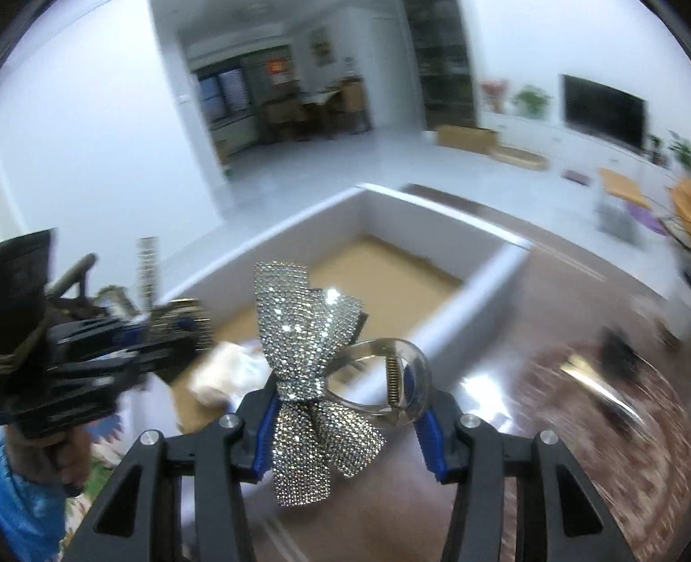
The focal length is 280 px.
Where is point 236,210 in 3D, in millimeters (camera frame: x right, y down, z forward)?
(-1027, -676, 2441)

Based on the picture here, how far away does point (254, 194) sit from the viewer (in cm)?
270.4

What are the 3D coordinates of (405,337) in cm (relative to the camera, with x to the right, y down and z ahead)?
(8.0, 7.6, 36.1)

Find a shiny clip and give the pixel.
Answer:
[600, 387]

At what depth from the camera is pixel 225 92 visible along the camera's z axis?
13.081ft

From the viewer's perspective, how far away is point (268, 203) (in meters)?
2.37

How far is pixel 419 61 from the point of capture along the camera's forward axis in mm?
2616

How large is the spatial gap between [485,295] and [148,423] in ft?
1.41

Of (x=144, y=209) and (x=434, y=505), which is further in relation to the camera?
(x=144, y=209)

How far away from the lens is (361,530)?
193 millimetres

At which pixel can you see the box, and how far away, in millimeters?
(459, 320), 244 millimeters

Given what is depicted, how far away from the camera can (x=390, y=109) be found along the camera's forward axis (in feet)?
12.88

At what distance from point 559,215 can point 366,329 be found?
1.82 m

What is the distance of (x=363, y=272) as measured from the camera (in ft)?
1.60

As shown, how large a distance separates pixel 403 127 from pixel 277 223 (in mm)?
3138

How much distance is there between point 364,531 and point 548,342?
323 mm

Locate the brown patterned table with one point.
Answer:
(613,437)

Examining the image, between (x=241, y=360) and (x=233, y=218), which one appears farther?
(x=233, y=218)

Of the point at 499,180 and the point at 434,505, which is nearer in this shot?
the point at 434,505

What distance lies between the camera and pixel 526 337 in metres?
0.31

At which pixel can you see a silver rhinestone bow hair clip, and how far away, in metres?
(304, 347), 0.099 metres
